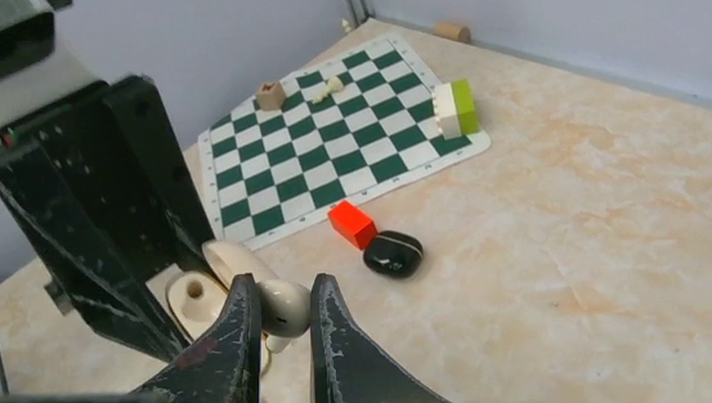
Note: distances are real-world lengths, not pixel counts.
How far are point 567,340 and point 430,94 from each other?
374 mm

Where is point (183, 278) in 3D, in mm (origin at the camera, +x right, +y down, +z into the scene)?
(-70, 31, 219)

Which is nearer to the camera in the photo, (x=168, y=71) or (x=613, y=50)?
(x=613, y=50)

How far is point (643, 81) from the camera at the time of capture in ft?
2.06

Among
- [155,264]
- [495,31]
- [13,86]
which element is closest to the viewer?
[13,86]

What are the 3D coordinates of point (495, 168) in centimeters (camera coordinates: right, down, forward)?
(14.2, -3.4, 58.9)

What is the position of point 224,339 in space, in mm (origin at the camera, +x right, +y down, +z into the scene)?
(-23, 24, 97)

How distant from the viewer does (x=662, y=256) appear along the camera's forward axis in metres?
0.46

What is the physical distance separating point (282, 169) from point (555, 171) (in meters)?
0.32

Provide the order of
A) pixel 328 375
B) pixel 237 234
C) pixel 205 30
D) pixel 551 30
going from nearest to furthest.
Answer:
pixel 328 375, pixel 237 234, pixel 551 30, pixel 205 30

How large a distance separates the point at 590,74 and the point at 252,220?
426mm

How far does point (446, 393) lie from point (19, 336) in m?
0.50

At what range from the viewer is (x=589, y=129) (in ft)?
1.93

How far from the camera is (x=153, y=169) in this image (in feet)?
0.75

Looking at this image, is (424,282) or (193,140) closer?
(424,282)

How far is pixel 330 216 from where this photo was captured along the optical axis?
575 millimetres

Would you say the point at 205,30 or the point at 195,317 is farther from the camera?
the point at 205,30

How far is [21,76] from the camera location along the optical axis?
8.24 inches

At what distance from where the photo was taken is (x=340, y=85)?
0.79m

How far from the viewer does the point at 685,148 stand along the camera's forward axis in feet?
1.75

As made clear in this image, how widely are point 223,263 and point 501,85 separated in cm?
54.4

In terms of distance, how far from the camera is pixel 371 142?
678 mm

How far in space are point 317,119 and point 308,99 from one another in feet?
0.18
